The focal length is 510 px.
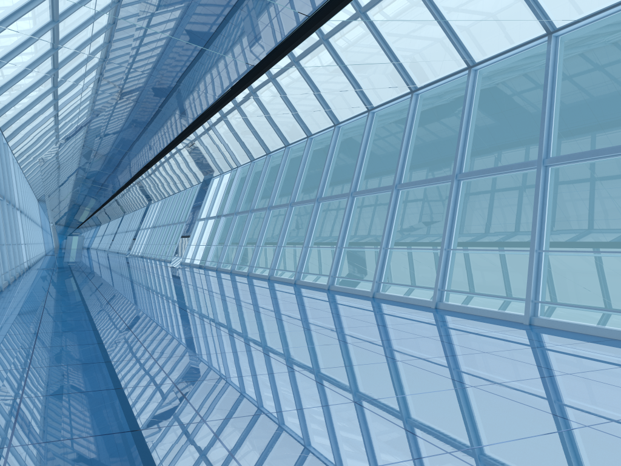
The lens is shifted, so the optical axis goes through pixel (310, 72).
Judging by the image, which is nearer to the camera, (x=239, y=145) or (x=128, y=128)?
(x=128, y=128)

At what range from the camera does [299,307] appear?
28.2ft

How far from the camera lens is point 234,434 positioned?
2817mm

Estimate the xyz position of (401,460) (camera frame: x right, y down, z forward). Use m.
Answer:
(0.44, 1.88, 2.49)

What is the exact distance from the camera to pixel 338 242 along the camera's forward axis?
12.5 m

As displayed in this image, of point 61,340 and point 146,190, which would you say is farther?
point 146,190

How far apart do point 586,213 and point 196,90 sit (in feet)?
173

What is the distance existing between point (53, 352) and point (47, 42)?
205 inches

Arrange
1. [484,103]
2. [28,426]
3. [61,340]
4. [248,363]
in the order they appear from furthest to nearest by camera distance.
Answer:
[484,103]
[61,340]
[248,363]
[28,426]

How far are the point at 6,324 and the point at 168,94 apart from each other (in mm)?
4501

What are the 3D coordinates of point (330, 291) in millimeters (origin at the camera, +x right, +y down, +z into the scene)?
(444, 4919, 11559)

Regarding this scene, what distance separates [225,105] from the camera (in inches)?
397

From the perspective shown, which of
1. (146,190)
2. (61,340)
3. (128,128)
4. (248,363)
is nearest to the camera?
(248,363)

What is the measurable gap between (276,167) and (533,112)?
96.4 ft

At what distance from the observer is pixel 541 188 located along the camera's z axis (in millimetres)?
7711

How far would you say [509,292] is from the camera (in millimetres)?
45259

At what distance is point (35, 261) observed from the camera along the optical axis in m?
20.3

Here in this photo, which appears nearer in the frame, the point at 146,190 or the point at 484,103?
the point at 146,190

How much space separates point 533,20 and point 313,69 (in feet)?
11.4

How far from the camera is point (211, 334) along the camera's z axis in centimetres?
597

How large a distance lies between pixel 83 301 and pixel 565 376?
805cm

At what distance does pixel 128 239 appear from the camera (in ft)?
172

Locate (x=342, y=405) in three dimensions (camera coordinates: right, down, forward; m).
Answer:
(0.21, 2.17, 3.36)
